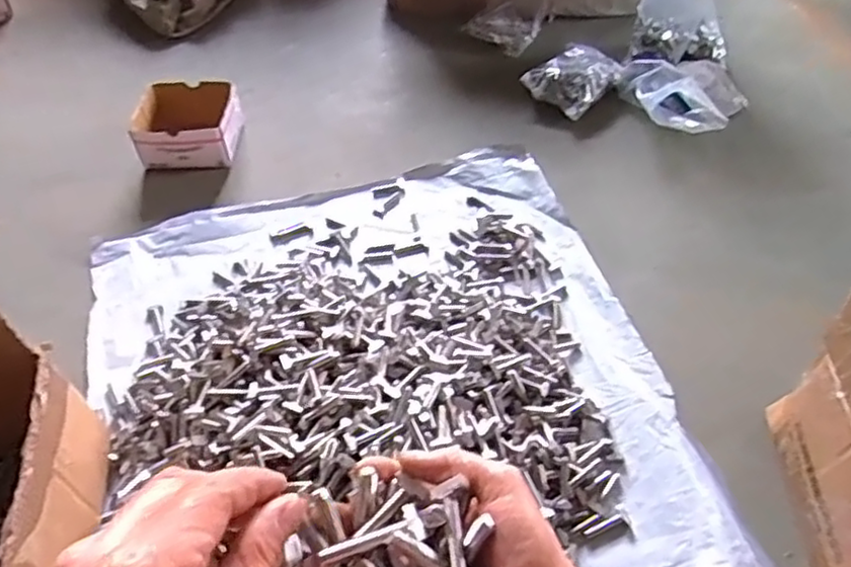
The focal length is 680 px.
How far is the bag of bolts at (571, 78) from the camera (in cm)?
129.1
